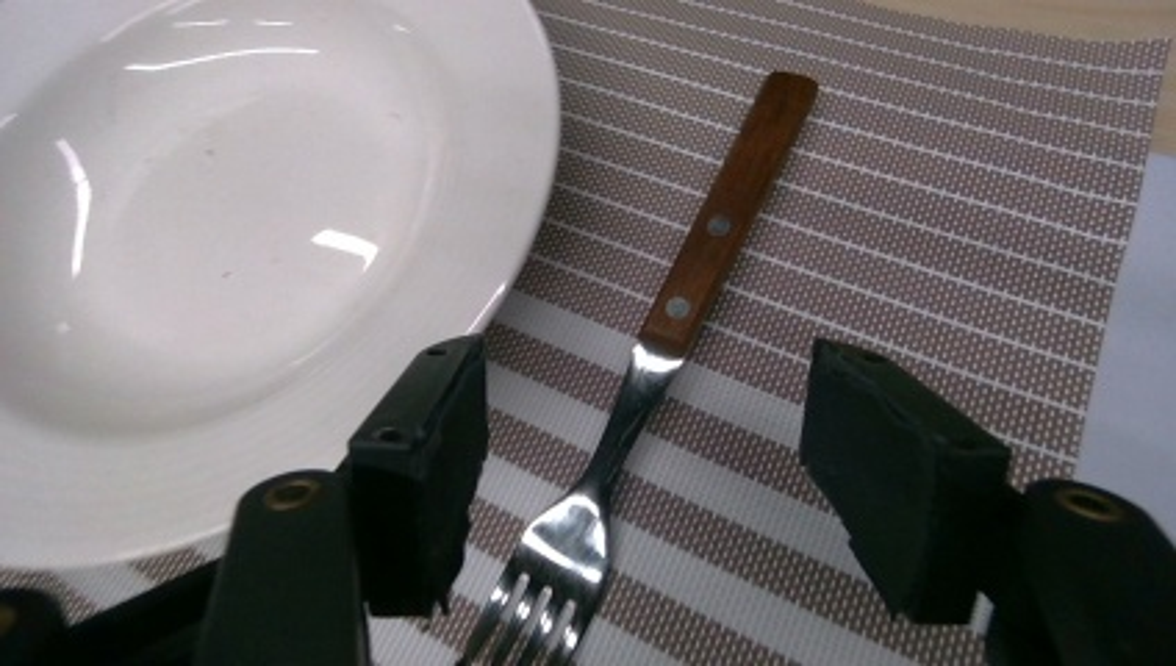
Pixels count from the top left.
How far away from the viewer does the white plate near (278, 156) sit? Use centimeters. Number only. 20.0
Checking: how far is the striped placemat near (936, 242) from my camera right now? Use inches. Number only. 6.6
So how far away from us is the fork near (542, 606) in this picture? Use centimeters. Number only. 14.7
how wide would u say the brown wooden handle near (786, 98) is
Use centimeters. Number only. 1.4
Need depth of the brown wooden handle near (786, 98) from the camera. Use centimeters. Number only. 18.2
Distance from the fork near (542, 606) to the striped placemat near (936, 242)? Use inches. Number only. 5.7
